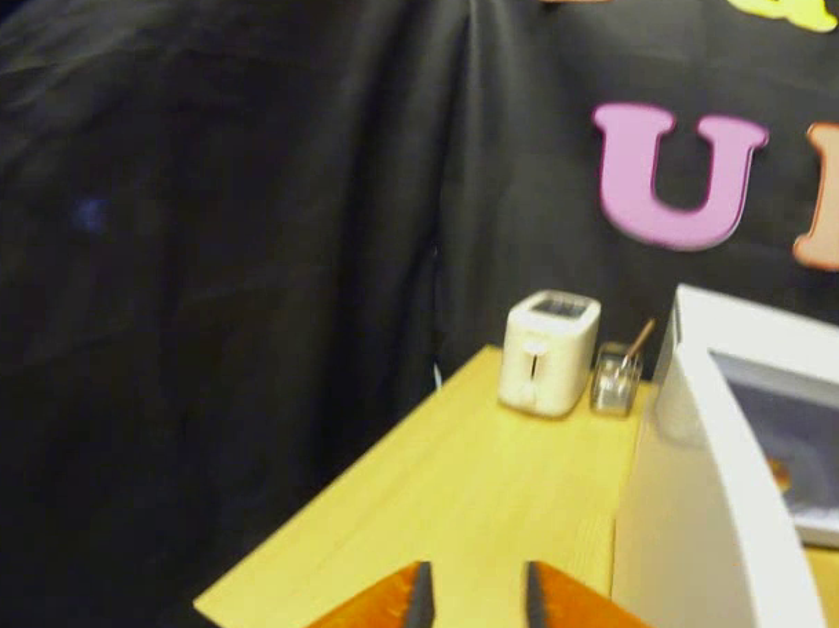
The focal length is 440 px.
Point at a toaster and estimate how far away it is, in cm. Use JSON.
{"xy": [547, 350], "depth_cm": 62.7}
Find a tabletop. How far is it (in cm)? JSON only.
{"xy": [458, 489], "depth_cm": 50.4}
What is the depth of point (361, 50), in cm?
51.1
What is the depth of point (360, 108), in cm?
56.8
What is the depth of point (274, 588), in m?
0.326
